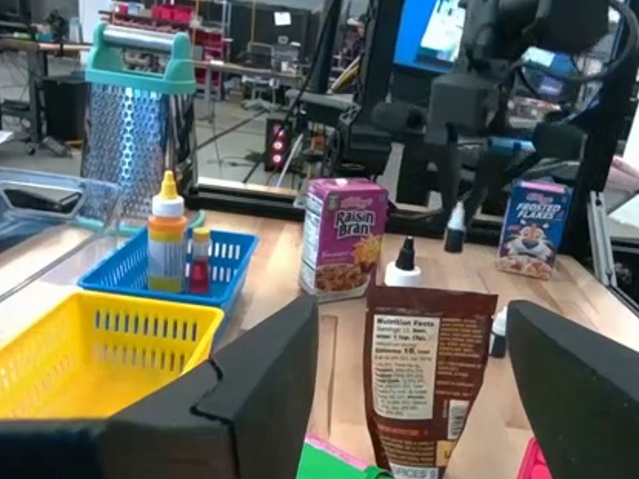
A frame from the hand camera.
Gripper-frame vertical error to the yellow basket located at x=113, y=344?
The up/down offset of the yellow basket located at x=113, y=344 from the tool axis, in the gripper's own frame, is 14.6 centimeters down.

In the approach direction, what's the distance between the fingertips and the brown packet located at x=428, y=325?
Close to 15.7 centimeters.

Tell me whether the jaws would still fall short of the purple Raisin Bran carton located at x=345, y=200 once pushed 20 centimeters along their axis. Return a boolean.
true

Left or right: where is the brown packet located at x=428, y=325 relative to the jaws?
Hmm, right.

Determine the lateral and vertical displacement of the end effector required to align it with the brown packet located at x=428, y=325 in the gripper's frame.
The alignment correction needed for the brown packet located at x=428, y=325 in gripper coordinates is 2.4 centimeters right and 9.5 centimeters down.

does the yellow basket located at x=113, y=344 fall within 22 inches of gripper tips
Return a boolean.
true

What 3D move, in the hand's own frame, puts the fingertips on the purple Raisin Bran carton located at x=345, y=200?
Go 3.7 centimeters left, 9.6 centimeters down and 41.4 centimeters forward.

